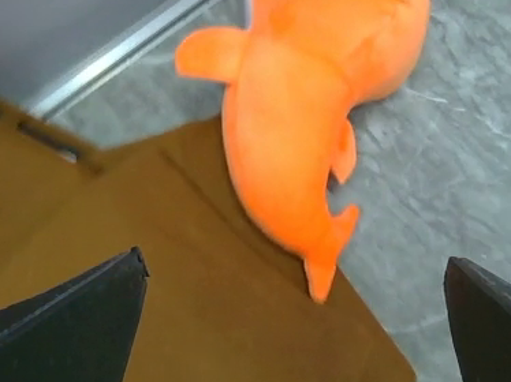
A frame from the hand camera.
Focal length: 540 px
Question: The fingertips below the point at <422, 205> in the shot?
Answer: Yes.

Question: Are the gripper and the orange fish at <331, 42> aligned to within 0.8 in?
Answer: No

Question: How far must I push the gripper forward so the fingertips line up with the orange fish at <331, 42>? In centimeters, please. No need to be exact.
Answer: Estimated 17 cm.

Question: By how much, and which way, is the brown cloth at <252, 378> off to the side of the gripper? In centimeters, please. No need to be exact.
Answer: Maybe 3 cm to the left.

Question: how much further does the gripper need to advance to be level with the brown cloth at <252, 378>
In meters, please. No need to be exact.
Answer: 0.02 m in the pointing direction.

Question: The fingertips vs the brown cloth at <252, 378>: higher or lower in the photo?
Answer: In the photo, the fingertips appear higher than the brown cloth at <252, 378>.

